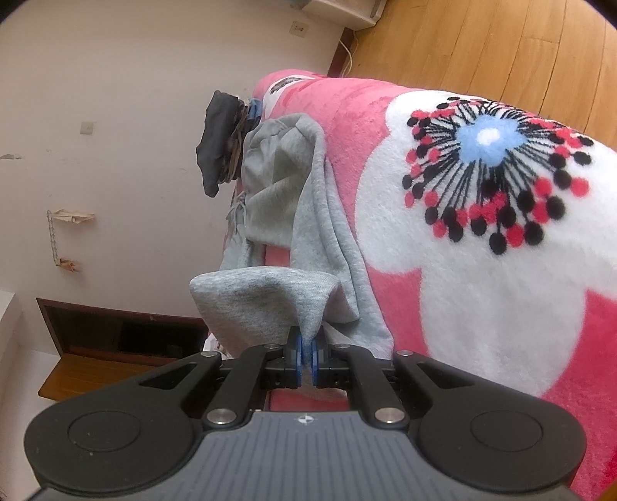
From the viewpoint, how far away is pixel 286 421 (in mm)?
57

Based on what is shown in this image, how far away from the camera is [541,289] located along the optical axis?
8.7cm

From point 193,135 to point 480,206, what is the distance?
162.8 centimetres

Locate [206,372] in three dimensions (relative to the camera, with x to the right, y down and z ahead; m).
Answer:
(-0.030, 0.033, 0.077)

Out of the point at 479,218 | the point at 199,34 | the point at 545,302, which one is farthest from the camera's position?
the point at 199,34

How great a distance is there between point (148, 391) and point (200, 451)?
0.084 feet

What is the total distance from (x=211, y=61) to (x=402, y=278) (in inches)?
62.41

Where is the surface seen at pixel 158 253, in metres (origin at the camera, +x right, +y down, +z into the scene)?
(-1.012, -0.063, 1.758)

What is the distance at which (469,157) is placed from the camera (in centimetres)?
12.7

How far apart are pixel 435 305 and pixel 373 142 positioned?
132mm

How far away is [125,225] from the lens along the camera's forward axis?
158.4 cm

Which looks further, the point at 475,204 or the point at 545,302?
the point at 475,204

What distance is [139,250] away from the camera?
1706 millimetres

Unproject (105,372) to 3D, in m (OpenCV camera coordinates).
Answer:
(-1.979, 1.080, 2.125)

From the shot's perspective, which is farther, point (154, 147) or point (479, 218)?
point (154, 147)

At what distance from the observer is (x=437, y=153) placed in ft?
0.484

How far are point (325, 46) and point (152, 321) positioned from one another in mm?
2473

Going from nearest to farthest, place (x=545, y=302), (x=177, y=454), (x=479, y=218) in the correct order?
(x=177, y=454)
(x=545, y=302)
(x=479, y=218)

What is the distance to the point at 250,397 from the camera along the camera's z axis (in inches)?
2.56

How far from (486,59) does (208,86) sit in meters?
1.327

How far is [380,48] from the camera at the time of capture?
1.012m

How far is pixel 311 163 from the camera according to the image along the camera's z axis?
262mm

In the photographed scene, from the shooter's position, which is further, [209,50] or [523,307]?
[209,50]
